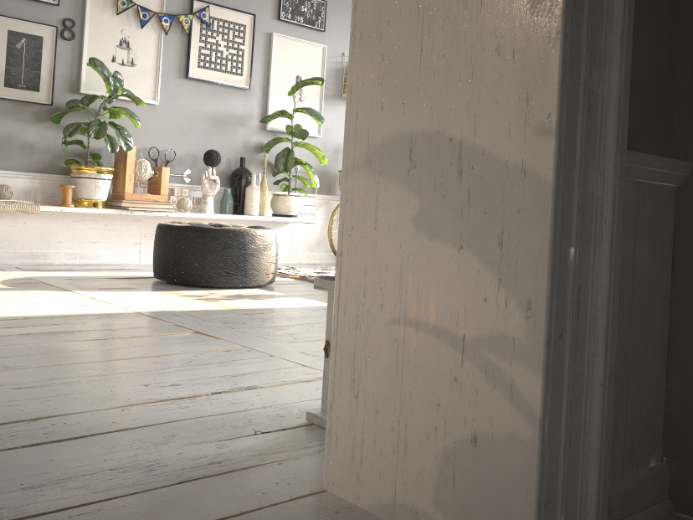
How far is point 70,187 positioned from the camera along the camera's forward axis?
4697 millimetres

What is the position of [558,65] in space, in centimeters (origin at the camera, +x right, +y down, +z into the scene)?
(28, -25, 95)

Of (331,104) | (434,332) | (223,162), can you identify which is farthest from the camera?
(331,104)

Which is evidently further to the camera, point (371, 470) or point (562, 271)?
point (371, 470)

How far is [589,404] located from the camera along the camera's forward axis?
1.04 metres

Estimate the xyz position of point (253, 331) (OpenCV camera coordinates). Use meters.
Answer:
(-0.35, 0.27, 2.84)

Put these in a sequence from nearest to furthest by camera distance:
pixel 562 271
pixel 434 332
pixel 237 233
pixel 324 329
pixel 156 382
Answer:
pixel 562 271 < pixel 434 332 < pixel 156 382 < pixel 324 329 < pixel 237 233

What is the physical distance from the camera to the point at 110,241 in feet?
17.1

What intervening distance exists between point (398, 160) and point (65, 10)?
4415 mm

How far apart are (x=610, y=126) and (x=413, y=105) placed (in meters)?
0.30

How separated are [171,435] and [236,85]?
4566mm

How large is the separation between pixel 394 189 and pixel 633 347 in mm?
465

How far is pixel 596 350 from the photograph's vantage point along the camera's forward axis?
103 centimetres

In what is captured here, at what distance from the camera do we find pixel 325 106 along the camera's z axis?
21.0ft

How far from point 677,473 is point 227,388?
1.07 metres

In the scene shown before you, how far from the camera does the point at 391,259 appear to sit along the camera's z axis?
118 centimetres

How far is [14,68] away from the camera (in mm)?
4633

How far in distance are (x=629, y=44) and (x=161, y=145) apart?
4.75m

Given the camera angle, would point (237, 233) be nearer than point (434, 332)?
No

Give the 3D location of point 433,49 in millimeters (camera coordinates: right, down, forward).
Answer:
(133, -322, 1116)

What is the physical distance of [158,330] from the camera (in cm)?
272

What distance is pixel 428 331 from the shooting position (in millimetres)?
1127

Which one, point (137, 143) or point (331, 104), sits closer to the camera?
point (137, 143)
